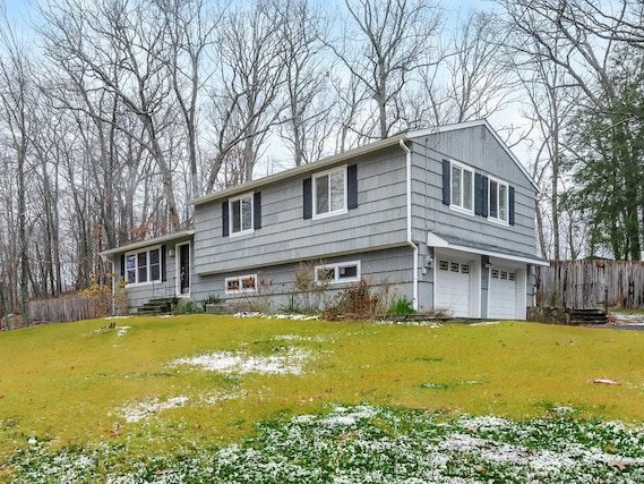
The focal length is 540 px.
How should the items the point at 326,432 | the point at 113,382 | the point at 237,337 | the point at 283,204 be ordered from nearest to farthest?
the point at 326,432
the point at 113,382
the point at 237,337
the point at 283,204

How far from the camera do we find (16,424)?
5.04 metres

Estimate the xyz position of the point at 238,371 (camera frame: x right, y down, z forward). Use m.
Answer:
(-1.08, 1.66, 6.97)

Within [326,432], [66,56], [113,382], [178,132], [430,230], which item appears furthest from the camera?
[178,132]

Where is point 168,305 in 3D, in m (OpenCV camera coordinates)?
(-5.23, 2.15, 18.40)

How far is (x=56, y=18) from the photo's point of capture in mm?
21333

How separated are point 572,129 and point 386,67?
8383 mm

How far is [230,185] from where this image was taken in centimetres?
2866

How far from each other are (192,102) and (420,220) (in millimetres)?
15510

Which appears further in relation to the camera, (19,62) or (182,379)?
(19,62)

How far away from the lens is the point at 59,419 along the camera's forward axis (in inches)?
200

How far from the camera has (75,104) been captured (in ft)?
83.8

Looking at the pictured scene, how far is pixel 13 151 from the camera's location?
959 inches

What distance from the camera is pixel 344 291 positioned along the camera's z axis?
39.4ft

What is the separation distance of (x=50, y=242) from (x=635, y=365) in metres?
31.0

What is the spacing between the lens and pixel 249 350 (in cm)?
838

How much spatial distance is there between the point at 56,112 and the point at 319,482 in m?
25.9

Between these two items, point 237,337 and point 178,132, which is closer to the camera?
point 237,337

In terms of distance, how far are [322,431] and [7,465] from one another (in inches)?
92.1

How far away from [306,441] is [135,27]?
22.3m

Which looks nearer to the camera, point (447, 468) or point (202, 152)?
point (447, 468)

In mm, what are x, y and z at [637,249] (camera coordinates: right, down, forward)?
(12406, 311, 21020)

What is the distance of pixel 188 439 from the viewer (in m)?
4.34
